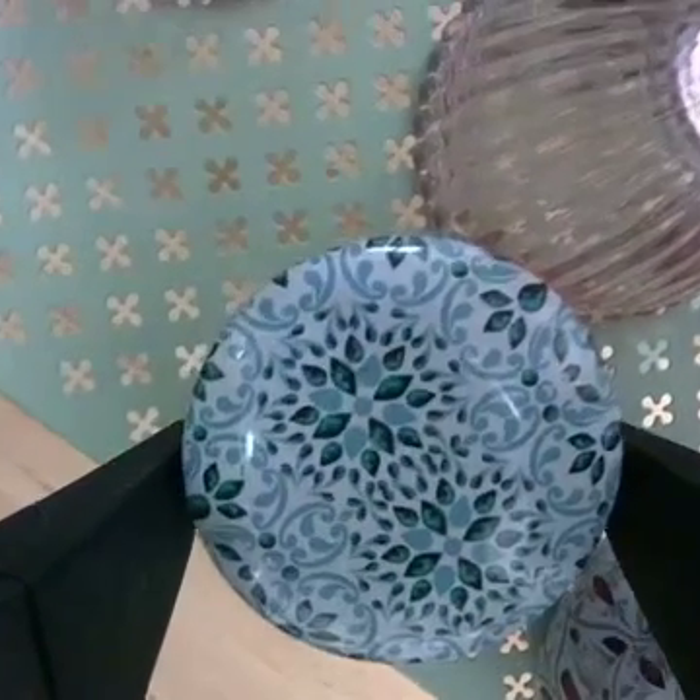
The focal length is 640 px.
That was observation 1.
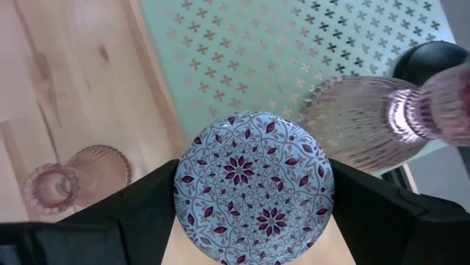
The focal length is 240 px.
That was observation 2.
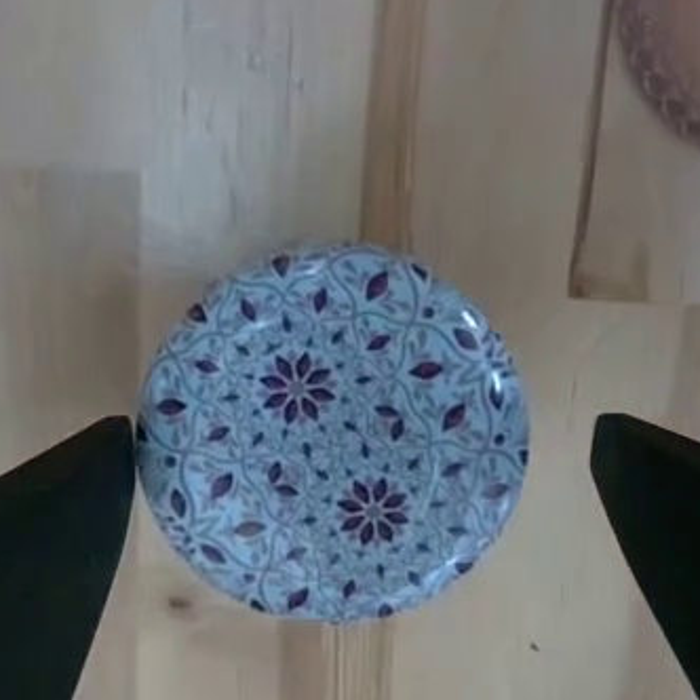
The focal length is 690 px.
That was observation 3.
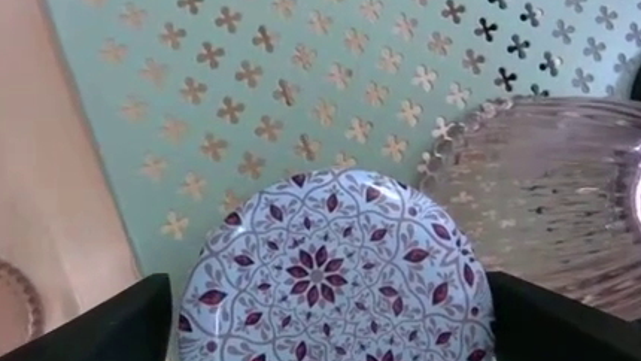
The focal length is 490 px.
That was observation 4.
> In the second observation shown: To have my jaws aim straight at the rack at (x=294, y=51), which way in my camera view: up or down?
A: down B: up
B
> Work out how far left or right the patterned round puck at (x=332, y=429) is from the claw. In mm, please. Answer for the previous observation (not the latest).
left by 9 millimetres
